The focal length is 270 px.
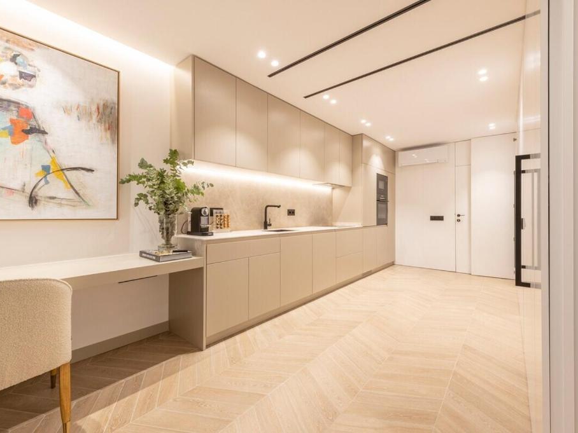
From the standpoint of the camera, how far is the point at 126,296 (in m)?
2.53

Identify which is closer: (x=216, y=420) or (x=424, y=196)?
(x=216, y=420)

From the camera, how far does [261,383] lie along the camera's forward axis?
1927 mm

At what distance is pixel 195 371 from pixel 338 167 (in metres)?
3.68

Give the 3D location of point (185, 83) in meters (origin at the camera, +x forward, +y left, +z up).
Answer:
(2.67, 1.00, 1.29)

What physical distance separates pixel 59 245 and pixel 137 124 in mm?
1249

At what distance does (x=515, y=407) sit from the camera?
168 cm

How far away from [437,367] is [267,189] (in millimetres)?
2753

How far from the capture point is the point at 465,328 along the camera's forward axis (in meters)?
2.84

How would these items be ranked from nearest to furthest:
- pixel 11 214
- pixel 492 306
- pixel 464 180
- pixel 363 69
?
1. pixel 11 214
2. pixel 363 69
3. pixel 492 306
4. pixel 464 180

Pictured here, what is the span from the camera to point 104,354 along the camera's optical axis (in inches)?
91.9

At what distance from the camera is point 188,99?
2.63 metres

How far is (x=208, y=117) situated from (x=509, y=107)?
403 centimetres

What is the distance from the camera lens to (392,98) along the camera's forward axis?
11.4 feet

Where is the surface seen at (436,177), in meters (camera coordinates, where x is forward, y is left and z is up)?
(5.78, -3.13, 0.84)

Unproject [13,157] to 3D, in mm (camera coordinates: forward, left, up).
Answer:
(1932, 1926, 413)

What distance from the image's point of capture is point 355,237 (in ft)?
15.2

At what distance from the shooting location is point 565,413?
0.71 meters

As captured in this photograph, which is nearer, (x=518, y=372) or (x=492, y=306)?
(x=518, y=372)

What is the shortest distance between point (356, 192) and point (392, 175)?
1.69m

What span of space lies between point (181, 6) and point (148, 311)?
2.61 m

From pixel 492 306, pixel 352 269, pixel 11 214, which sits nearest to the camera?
pixel 11 214

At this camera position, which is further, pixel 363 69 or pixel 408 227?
pixel 408 227
